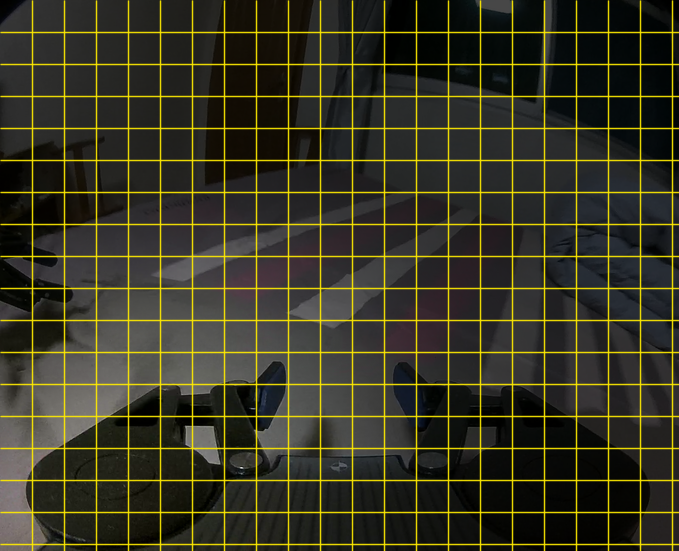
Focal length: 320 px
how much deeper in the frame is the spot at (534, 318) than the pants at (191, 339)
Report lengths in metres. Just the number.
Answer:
0.10
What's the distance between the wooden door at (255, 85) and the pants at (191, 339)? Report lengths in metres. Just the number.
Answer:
1.73
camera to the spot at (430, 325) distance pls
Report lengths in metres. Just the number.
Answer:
0.32
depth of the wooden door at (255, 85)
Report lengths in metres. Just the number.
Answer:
1.44
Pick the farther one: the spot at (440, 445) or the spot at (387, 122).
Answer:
spot at (387, 122)
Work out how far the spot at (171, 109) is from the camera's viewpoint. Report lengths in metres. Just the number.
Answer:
1.56
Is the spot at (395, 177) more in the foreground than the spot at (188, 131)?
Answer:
yes
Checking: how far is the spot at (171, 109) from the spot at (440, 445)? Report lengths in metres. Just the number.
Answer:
2.24
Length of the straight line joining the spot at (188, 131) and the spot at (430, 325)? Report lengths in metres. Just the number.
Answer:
2.14
